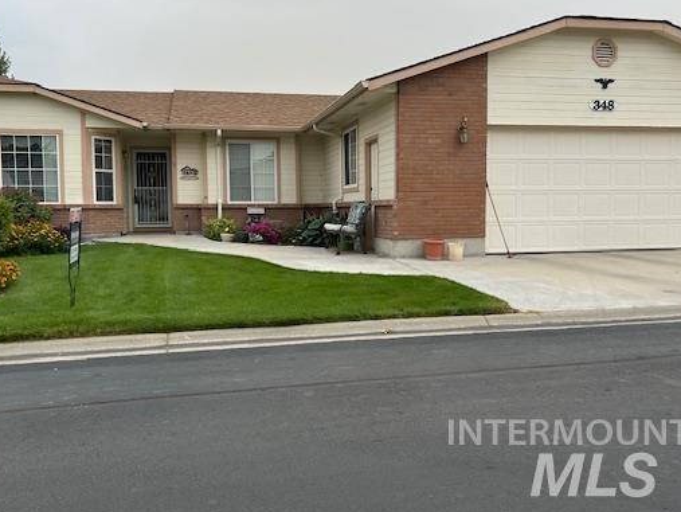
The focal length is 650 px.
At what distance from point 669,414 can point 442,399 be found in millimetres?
1586

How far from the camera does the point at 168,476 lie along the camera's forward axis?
375cm

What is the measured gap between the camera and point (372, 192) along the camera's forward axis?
50.9ft

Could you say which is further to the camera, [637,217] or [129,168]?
[129,168]

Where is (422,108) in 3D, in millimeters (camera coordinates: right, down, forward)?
(1683, -3039, 13422)

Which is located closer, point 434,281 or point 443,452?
point 443,452

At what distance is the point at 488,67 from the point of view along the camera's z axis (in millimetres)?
13762

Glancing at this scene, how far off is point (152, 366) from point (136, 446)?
205 centimetres

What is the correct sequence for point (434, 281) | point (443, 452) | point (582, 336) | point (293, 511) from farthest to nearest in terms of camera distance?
point (434, 281) > point (582, 336) > point (443, 452) > point (293, 511)

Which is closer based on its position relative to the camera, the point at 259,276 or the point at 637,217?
the point at 259,276

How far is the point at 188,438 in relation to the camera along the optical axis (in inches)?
170

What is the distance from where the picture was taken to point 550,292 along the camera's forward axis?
954 cm

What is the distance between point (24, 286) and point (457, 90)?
9060 mm

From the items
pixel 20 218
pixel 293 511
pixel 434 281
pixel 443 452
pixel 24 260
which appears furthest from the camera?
pixel 20 218

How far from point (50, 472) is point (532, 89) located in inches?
500

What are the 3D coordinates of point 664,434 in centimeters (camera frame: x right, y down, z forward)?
(210, 116, 428)

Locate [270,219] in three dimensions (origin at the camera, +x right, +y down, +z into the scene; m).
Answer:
(-2.16, -1.12, 20.12)

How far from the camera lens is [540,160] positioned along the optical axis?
14.4 metres

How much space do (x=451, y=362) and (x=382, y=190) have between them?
881cm

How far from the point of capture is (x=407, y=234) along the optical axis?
13.6 m

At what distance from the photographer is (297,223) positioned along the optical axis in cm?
1958

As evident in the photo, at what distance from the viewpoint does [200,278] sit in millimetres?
10547

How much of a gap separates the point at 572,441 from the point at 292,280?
652 centimetres
